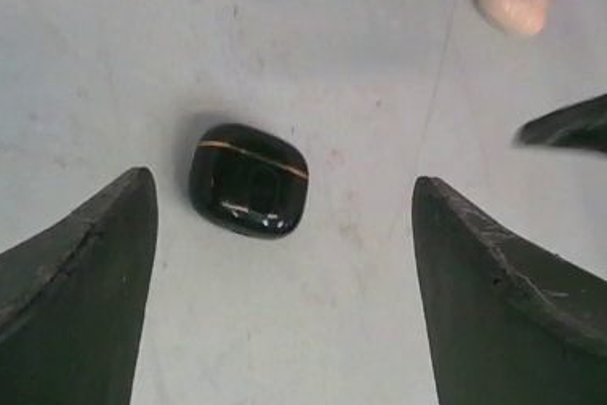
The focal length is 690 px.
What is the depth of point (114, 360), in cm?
12.7
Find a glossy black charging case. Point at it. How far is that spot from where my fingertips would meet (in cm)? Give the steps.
Where the fingertips would meet: at (280, 194), depth ~ 14.9 cm
Glossy black charging case: at (250, 175), depth ~ 28.3 cm
Ahead = object depth - fingertip depth = 28.3 - 14.9 = 13.4 cm
Right of the fingertips ~ -1.4 cm
Down from the fingertips ~ 0.8 cm
Straight-line distance = sqrt(ahead**2 + right**2 + down**2) = sqrt(13.4**2 + (-1.4)**2 + 0.8**2) = 13.5 cm
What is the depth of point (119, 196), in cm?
13.2
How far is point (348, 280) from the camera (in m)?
0.326
